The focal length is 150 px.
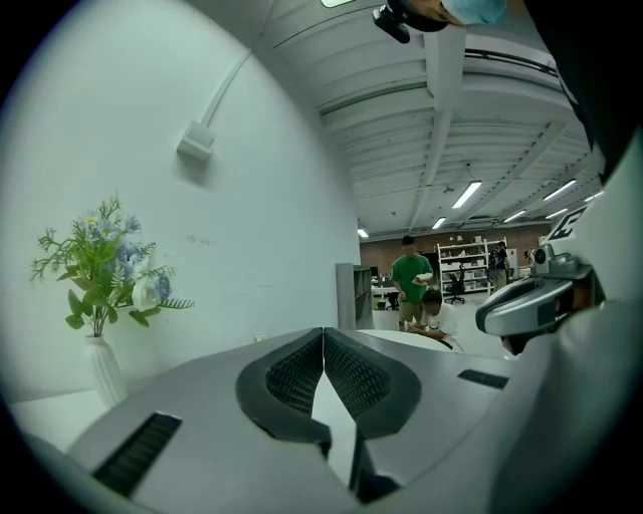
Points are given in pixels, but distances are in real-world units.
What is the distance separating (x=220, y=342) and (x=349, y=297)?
950 millimetres

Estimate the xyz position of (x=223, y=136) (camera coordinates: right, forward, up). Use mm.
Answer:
(-334, 380, 409)

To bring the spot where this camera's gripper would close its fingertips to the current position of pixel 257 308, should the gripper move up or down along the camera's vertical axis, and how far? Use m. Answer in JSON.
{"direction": "down", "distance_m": 0.133}

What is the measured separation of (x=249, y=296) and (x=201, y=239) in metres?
0.24

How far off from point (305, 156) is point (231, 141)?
61.3cm

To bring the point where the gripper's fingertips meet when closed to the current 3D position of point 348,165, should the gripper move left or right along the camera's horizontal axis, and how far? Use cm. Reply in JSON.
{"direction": "right", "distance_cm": 40.3}

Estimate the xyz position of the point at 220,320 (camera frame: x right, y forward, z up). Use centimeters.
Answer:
(-29.0, 36.9, -18.6)

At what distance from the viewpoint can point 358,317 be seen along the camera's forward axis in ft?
5.36

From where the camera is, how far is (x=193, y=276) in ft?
1.04

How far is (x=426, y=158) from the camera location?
2.00m

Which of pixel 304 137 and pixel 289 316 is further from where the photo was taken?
pixel 304 137

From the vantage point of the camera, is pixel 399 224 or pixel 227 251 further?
pixel 399 224

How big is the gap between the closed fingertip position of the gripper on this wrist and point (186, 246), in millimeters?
407

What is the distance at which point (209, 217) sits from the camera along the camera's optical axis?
0.36 meters

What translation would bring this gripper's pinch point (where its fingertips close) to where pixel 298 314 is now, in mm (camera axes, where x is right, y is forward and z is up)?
(-122, 605, -236)

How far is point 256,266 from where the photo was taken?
51.6cm

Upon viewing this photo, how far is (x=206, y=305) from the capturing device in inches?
13.39

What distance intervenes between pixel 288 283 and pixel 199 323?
40.0 centimetres

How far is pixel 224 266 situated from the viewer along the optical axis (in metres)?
0.40

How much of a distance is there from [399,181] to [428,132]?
1.33m

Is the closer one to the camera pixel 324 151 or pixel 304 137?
pixel 304 137

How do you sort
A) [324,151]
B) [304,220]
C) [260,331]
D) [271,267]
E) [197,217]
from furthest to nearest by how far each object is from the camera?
1. [324,151]
2. [304,220]
3. [271,267]
4. [260,331]
5. [197,217]

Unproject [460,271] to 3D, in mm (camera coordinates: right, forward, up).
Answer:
(4817, 4183, -538)

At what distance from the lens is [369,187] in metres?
3.05

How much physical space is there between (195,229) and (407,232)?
591.4 cm

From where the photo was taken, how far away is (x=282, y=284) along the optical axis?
63.3 cm

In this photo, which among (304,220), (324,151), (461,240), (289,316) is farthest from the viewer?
(461,240)
